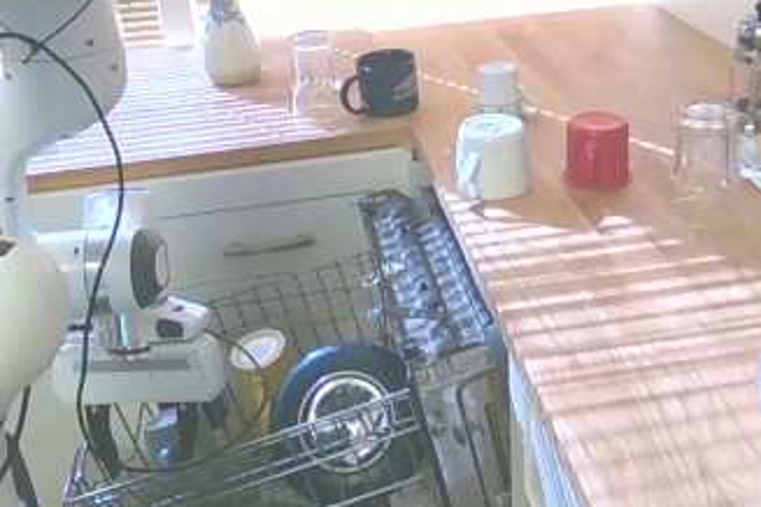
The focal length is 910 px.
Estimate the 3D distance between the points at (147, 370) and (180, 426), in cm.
7.8
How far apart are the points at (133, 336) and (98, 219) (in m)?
0.15
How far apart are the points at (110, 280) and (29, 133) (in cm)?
17.6
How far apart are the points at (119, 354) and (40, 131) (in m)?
0.33
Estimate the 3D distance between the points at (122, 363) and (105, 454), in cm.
11.9
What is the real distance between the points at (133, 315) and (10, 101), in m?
0.30
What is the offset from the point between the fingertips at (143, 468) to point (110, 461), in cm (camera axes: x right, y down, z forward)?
-4.0, -0.8, 0.0
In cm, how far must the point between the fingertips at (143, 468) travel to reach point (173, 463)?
4.6
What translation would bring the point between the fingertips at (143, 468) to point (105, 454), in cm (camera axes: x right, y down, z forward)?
-4.2, -2.0, -0.9
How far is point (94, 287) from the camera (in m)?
0.94
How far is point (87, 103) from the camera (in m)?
0.86
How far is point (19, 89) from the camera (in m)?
0.85
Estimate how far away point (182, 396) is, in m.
1.08
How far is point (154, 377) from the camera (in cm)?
107.0
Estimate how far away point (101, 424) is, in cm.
109.3
